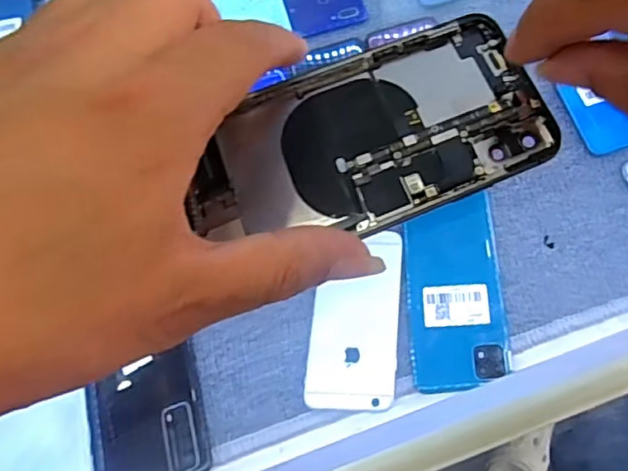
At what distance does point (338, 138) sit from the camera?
22.3cm

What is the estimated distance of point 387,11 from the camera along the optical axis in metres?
0.556

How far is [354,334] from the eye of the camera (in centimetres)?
46.8

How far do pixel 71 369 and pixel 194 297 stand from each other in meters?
0.032

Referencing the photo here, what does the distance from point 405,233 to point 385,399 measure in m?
0.126

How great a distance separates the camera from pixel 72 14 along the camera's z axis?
0.173 m

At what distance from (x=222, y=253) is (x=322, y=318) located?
0.307 metres

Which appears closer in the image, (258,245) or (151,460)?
(258,245)

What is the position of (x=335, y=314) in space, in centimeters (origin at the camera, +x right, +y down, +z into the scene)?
(1.9, 5.9, 47.5)

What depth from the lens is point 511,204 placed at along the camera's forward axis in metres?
0.483

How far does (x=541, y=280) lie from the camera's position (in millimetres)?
462

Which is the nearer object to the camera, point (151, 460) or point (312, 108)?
point (312, 108)

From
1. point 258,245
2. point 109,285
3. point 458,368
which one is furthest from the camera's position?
point 458,368

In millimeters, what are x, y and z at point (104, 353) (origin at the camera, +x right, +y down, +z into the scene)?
(-50, 28, 164)

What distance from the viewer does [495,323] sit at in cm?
45.1

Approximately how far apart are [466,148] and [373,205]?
1.59 inches

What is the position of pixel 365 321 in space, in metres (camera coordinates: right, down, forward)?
(0.042, 0.065, 0.471)

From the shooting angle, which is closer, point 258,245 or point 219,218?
point 258,245

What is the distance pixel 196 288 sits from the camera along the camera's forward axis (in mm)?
172

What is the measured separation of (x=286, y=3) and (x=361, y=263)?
445 millimetres

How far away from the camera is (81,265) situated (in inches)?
5.86

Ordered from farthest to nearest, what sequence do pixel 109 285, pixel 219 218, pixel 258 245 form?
pixel 219 218
pixel 258 245
pixel 109 285

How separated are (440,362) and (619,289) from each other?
156 mm
